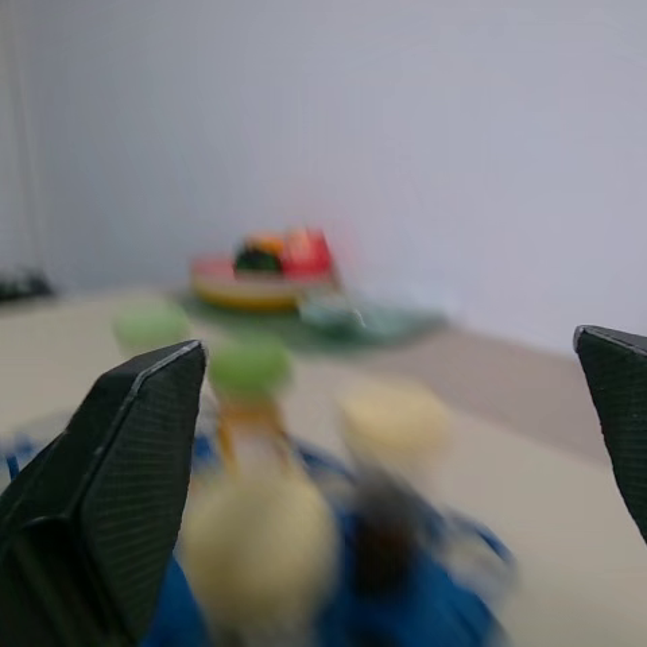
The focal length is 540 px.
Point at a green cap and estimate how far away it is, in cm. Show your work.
Position in the image: (254, 367)
Edge pixels: (249, 340), (249, 395)
Apparent size = 395 - 340 = 55 px
Actual size: about 2.2 cm
Distance = focal length * actual size / apparent size = 540 * 2.2 / 55 = 21.6 cm
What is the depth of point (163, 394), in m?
0.079
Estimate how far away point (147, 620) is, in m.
0.070
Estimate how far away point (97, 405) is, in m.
0.068
